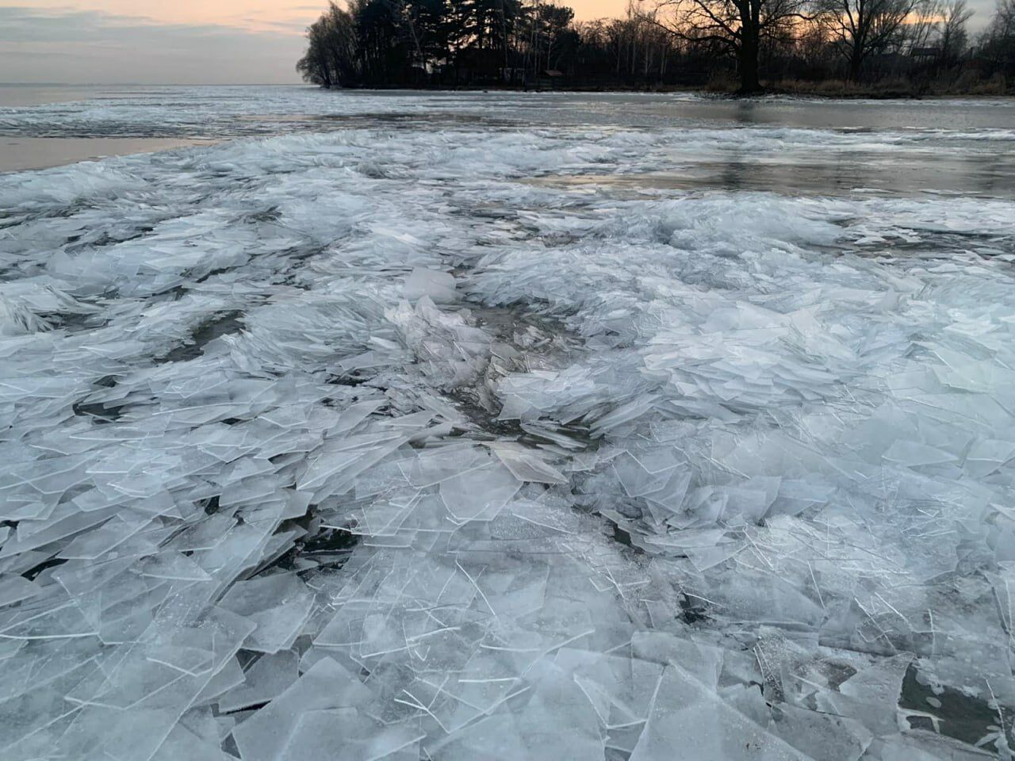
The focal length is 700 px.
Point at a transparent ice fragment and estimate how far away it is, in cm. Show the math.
Location: (271, 609)
Endpoints: (225, 594), (304, 621)
Apparent span = √((304 − 225)² + (621 − 594)²) = 83 px
True span ≈ 20.0 cm
Depth = focal length × true span / apparent span = 700 × 20.0 / 83 = 168.7 cm
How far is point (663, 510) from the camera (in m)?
2.003
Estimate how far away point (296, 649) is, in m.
1.584
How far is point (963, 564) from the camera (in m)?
1.757
